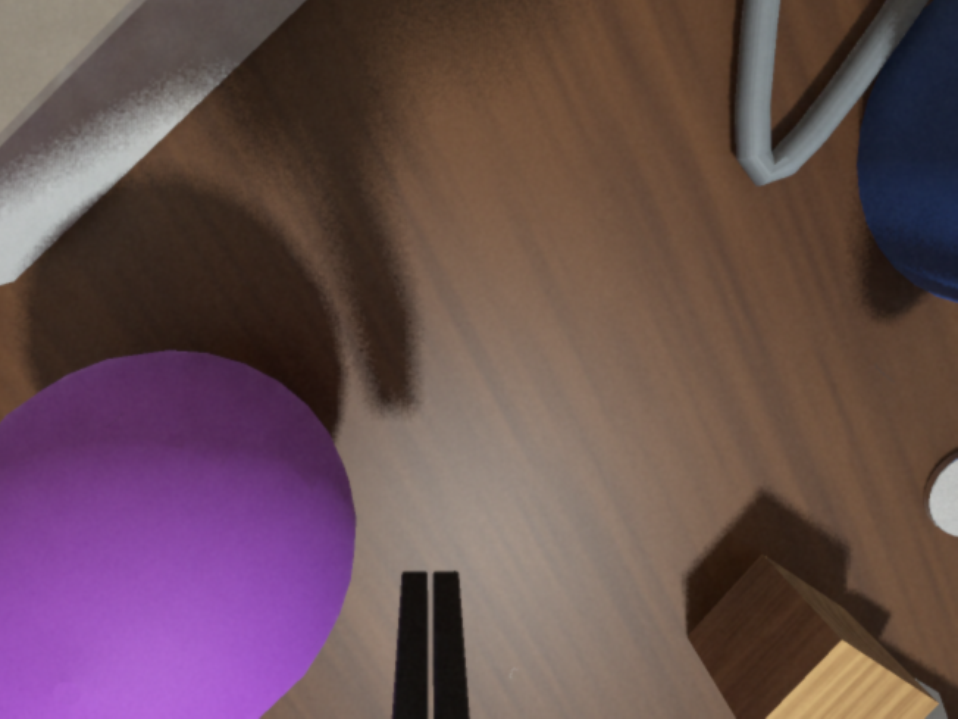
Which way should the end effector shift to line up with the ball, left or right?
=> Left
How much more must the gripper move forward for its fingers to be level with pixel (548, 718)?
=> 1.9 inches
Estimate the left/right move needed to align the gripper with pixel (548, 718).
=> 1.2 inches right
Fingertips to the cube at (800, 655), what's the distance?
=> 3.4 inches
